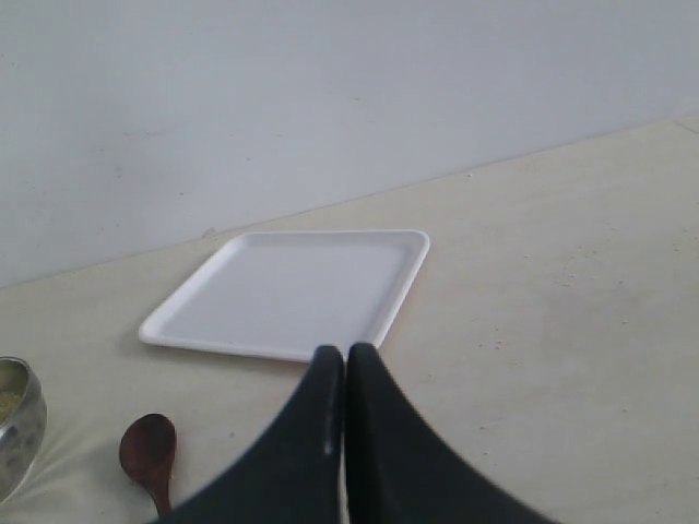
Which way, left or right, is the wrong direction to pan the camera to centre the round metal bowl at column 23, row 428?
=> right
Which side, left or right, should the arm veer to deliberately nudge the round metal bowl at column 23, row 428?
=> left
